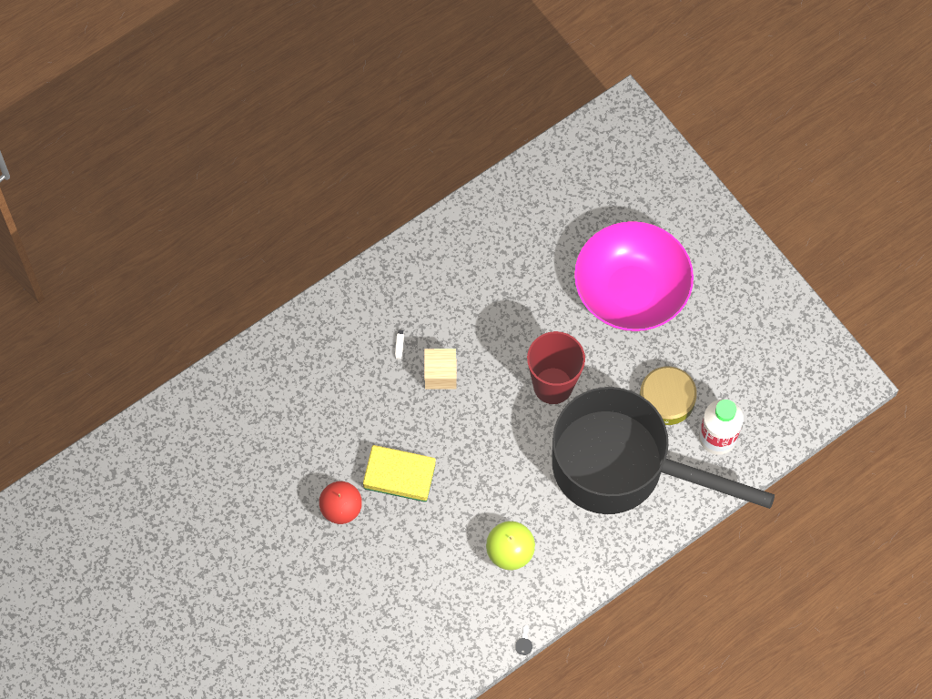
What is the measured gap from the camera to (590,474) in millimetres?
3665

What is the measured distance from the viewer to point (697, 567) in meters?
4.45

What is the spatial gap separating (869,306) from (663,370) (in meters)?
1.06

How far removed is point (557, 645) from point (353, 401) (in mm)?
884

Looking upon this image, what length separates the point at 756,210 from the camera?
4708mm

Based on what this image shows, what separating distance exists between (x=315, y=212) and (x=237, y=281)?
205mm

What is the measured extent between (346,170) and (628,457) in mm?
1266

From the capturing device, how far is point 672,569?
14.584 ft

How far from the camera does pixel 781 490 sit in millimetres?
4502

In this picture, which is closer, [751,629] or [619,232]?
[619,232]

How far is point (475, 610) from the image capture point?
3.59 metres

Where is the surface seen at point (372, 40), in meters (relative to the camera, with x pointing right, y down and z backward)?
(-0.184, -0.610, -4.837)

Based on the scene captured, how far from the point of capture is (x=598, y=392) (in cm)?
362.8

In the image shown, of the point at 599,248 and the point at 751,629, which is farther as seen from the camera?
the point at 751,629

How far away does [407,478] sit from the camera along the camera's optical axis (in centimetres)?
363.7

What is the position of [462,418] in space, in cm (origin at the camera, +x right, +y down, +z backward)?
(-0.5, 10.4, -370.0)

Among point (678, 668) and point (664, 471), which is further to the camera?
point (678, 668)
